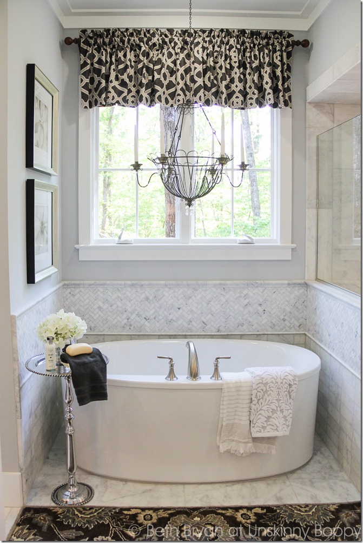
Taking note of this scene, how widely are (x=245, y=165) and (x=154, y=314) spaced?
4.67 ft

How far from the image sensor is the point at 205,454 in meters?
2.53

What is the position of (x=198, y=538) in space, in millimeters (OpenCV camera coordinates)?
(79, 1215, 2135)

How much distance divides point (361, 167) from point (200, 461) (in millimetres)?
1846

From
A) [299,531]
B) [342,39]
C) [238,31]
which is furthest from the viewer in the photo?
[238,31]

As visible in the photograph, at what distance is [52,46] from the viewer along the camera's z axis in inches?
120

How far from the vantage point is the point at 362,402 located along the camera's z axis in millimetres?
2352

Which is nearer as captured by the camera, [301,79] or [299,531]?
[299,531]

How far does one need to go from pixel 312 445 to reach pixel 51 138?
2.48 meters

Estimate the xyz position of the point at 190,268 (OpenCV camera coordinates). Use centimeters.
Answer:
(7, -2, 343)

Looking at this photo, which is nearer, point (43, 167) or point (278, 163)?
point (43, 167)

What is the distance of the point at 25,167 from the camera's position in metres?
2.55

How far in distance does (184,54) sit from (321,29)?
0.91 metres

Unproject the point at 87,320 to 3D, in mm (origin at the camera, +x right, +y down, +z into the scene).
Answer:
(-681, 360, 3416)

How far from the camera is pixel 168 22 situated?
3.26 m

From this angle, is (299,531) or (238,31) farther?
(238,31)

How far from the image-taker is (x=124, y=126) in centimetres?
347

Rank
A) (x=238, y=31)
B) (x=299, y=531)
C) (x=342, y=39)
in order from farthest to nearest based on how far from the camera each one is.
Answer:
(x=238, y=31)
(x=342, y=39)
(x=299, y=531)

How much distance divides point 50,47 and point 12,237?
1.41 meters

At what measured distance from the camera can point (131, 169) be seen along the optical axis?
11.3ft

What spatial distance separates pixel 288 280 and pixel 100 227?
4.74ft

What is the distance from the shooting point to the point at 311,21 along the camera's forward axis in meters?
3.24

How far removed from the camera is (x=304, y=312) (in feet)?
11.3
